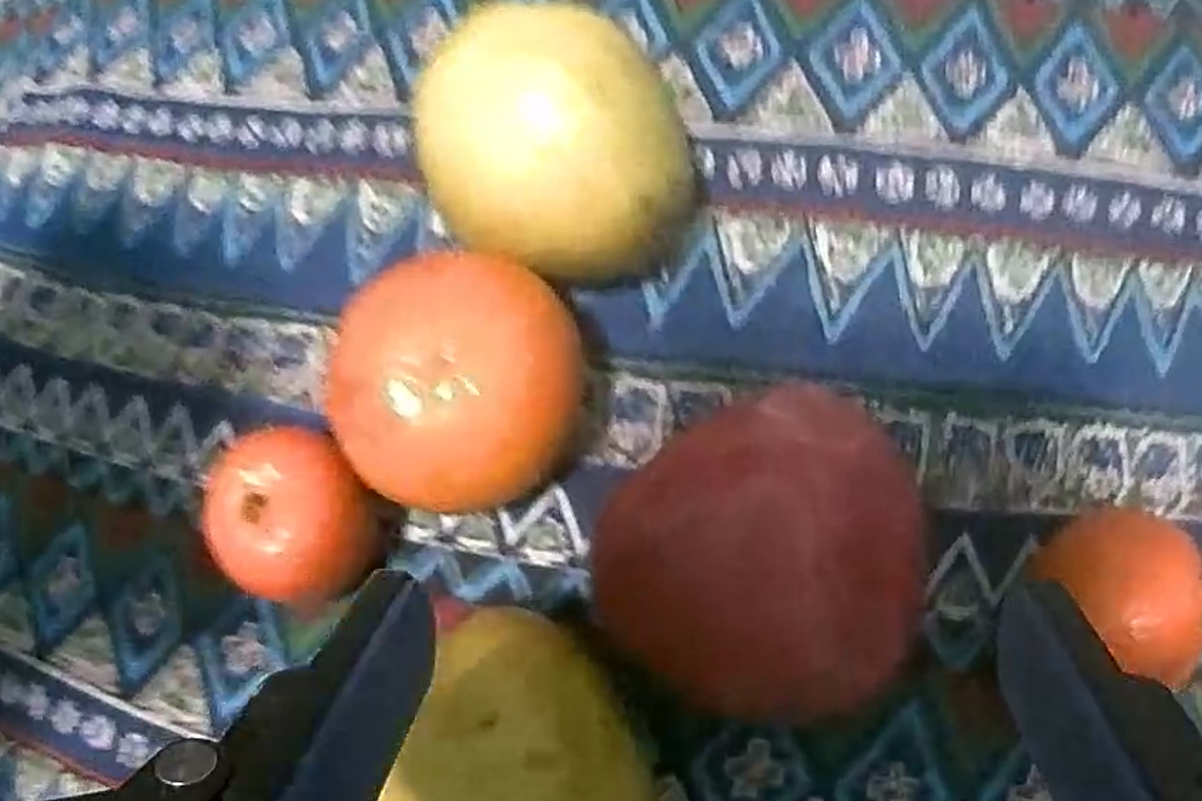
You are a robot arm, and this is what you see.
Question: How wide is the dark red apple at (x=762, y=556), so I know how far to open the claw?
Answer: 6.5 centimetres.

